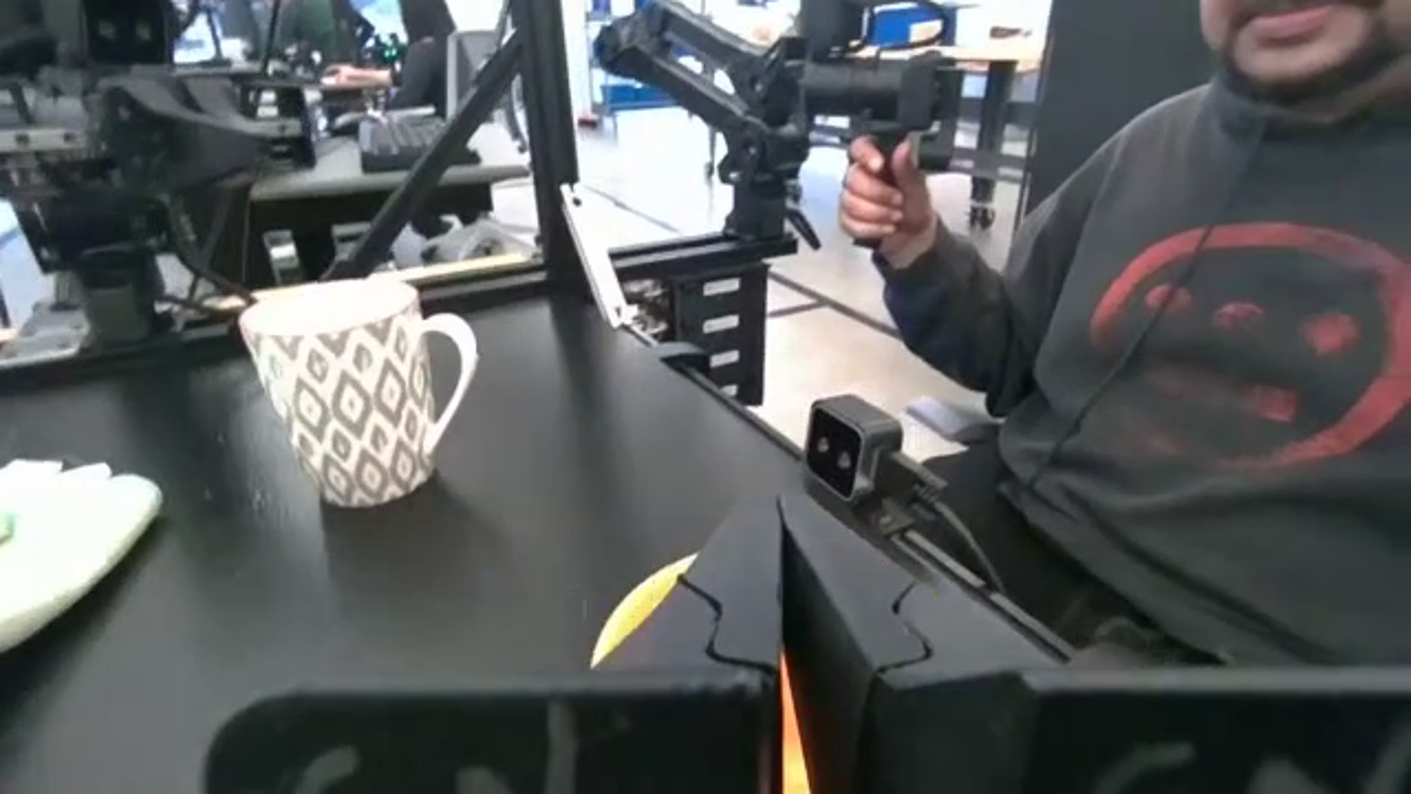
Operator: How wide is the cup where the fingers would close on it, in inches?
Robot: 4.1
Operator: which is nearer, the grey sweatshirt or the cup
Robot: cup
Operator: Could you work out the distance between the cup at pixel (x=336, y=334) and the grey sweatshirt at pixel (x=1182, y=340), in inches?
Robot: 24.3
